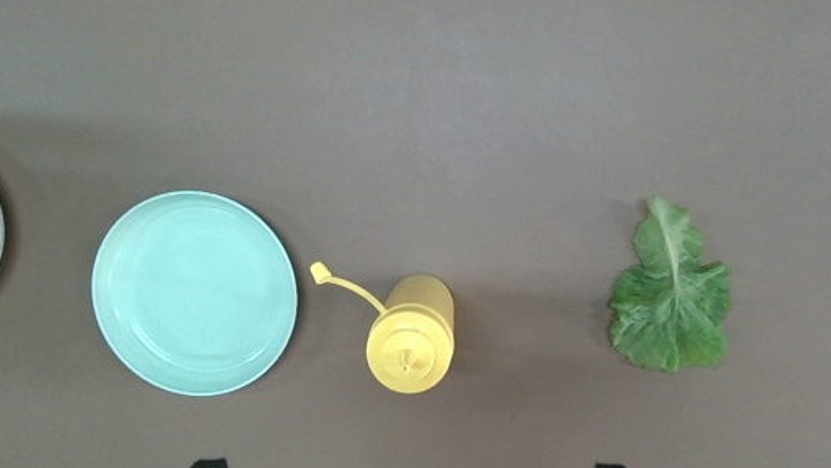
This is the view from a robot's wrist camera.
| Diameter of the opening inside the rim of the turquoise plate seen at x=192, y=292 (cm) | 18.3 |
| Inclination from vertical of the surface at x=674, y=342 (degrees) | 84 |
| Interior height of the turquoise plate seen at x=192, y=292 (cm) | 1.5 |
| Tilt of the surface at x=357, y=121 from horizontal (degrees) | 0 |
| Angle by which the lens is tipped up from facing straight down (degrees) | 8 |
